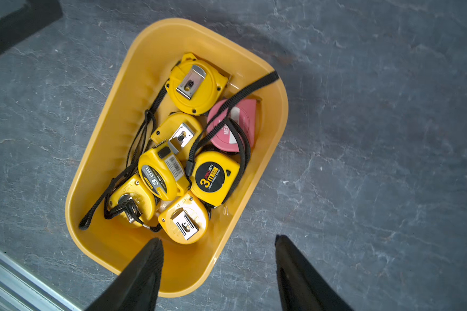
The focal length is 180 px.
Determine the axial distance between the fingertips and the pink tape measure @ (243,111). I need it in centimeters. A rough figure will do. Write numbers in words. -> fourteen centimetres
Please say if the pink tape measure @ (243,111) is on the left or right of the tool. -> right
wrist view, how much up or down to line the jaws with the pink tape measure @ (243,111) (centimeters)? A rough figure will do. Write numbers in words. -> three centimetres up
